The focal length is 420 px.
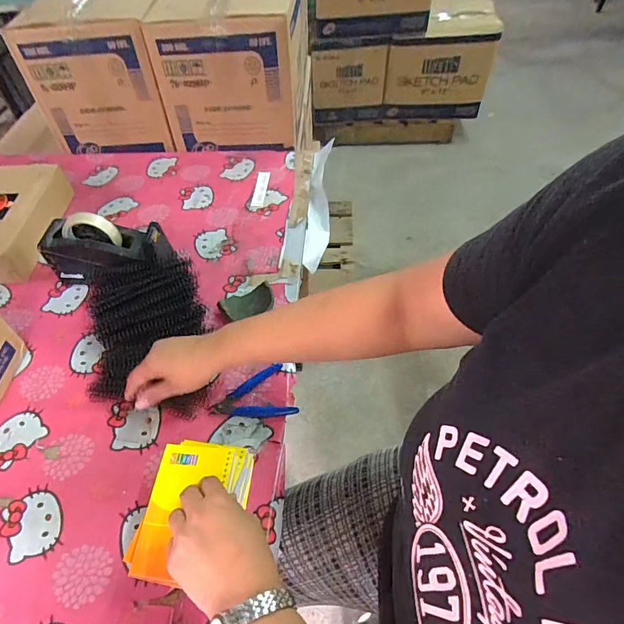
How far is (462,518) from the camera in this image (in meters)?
0.250

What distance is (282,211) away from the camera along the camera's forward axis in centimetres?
83.4

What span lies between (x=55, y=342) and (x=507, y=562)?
67.2 cm

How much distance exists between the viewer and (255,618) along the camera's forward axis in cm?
28.6

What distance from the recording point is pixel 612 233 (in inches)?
8.61

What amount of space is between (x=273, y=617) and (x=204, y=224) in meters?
0.687

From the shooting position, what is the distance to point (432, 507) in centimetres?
27.2

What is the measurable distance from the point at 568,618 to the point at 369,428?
3.768 ft

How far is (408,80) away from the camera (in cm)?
199.8

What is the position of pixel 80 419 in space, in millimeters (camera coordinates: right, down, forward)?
(-329, 153, 553)

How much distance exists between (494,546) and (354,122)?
219.4 cm

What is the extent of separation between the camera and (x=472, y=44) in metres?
1.937

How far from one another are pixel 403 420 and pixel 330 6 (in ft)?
5.347

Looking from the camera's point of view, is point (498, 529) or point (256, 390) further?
point (256, 390)

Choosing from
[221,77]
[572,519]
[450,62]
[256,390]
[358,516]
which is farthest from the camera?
[450,62]

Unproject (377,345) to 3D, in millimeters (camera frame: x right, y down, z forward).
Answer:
(70, 39, 459)

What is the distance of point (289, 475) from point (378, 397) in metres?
0.374

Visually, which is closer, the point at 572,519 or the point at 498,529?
the point at 572,519

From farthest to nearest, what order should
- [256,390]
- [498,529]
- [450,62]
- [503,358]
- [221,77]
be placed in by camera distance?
[450,62] > [221,77] > [256,390] > [503,358] > [498,529]

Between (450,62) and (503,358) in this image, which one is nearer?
(503,358)

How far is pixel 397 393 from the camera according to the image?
52.68 inches

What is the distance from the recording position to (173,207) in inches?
33.87

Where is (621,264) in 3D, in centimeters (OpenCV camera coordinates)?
(14.4, -2.1, 21.1)
